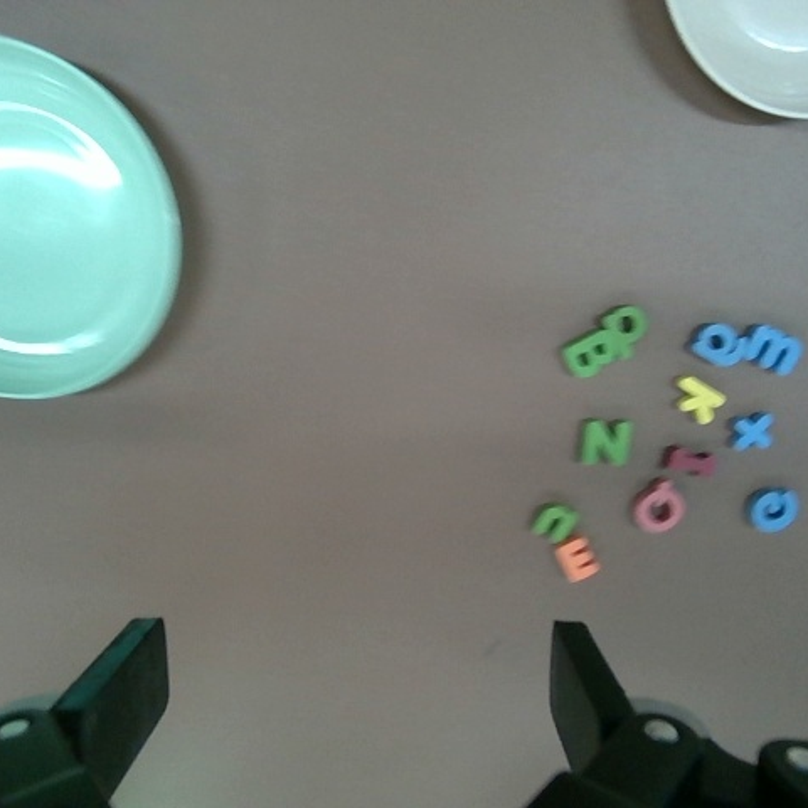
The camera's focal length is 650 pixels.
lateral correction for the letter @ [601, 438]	right
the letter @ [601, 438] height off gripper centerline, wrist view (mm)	up: 19
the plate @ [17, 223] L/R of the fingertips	left
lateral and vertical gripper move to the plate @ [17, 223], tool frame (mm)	left: 218 / up: 154
